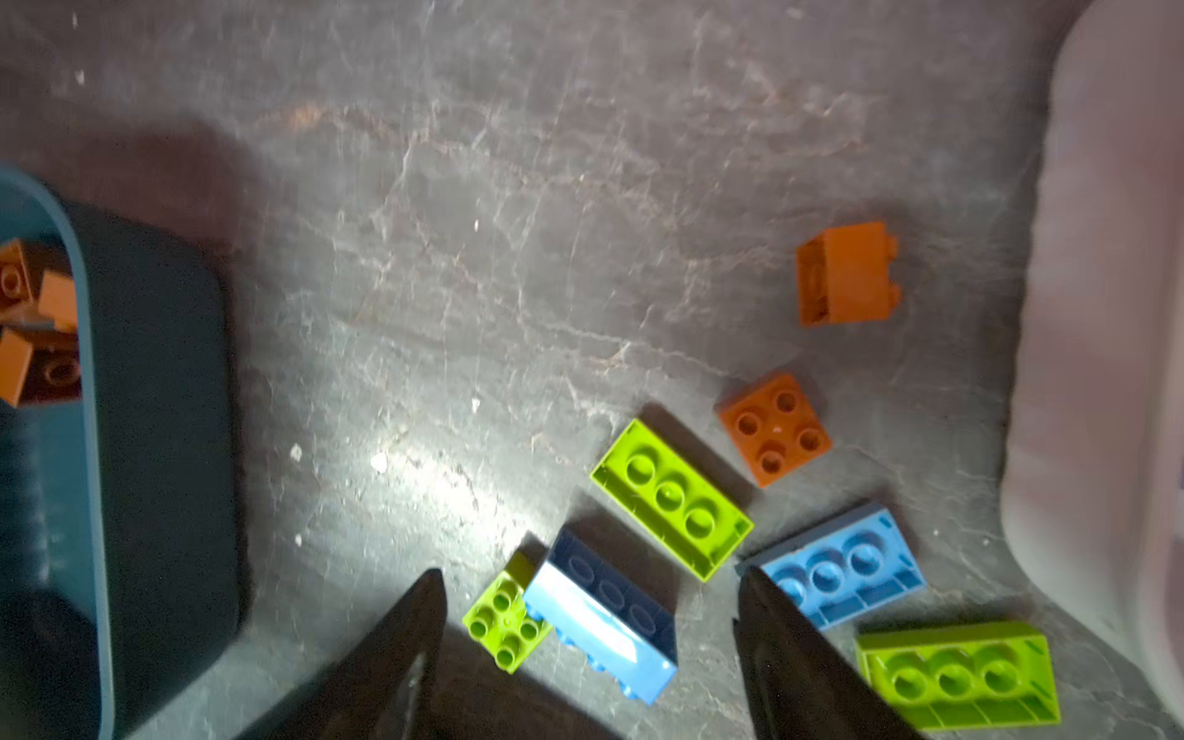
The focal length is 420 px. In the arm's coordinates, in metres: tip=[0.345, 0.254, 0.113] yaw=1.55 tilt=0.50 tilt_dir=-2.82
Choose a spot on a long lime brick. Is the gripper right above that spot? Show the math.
Long lime brick: pixel (680, 507)
Going straight down, the gripper lands at: (617, 483)
Gap right in the image ≈ 0.027 m
Gap up in the image ≈ -0.008 m
Image right, in the arm's axes = (cos(yaw), sin(yaw)) = (cos(1.55), sin(1.55)) = (0.021, 1.000)
Image up, in the arm's axes = (-sin(yaw), cos(yaw)) = (-1.000, 0.021)
Move = gap right × image right + gap up × image up = 0.027 × (0.021, 1.000) + (-0.008) × (-1.000, 0.021) = (0.009, 0.027) m
New position = tip + move = (0.345, 0.254) + (0.009, 0.027) = (0.354, 0.281) m
Length of the move = √(0.009² + 0.027²) = 0.028 m
Lined up (within 0.02 m)? 0.028 ≥ 0.02, so no
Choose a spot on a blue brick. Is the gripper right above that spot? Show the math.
Blue brick: pixel (602, 612)
Going straight down, the gripper lands at: (617, 483)
Gap right in the image ≈ -0.004 m
Gap up in the image ≈ -0.043 m
Image right, in the arm's axes = (cos(yaw), sin(yaw)) = (cos(1.55), sin(1.55)) = (0.021, 1.000)
Image up, in the arm's axes = (-sin(yaw), cos(yaw)) = (-1.000, 0.021)
Move = gap right × image right + gap up × image up = -0.004 × (0.021, 1.000) + (-0.043) × (-1.000, 0.021) = (0.043, -0.005) m
New position = tip + move = (0.345, 0.254) + (0.043, -0.005) = (0.388, 0.249) m
Length of the move = √(0.043² + (-0.005)²) = 0.043 m
Lined up (within 0.02 m)? 0.043 ≥ 0.02, so no
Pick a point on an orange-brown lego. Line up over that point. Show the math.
Orange-brown lego: pixel (771, 420)
Going straight down, the gripper lands at: (617, 483)
Gap right in the image ≈ 0.061 m
Gap up in the image ≈ 0.028 m
Image right, in the arm's axes = (cos(yaw), sin(yaw)) = (cos(1.55), sin(1.55)) = (0.021, 1.000)
Image up, in the arm's axes = (-sin(yaw), cos(yaw)) = (-1.000, 0.021)
Move = gap right × image right + gap up × image up = 0.061 × (0.021, 1.000) + 0.028 × (-1.000, 0.021) = (-0.027, 0.062) m
New position = tip + move = (0.345, 0.254) + (-0.027, 0.062) = (0.318, 0.316) m
Length of the move = √((-0.027)² + 0.062²) = 0.068 m
Lined up before the move (within 0.02 m)? 0.068 ≥ 0.02, so no
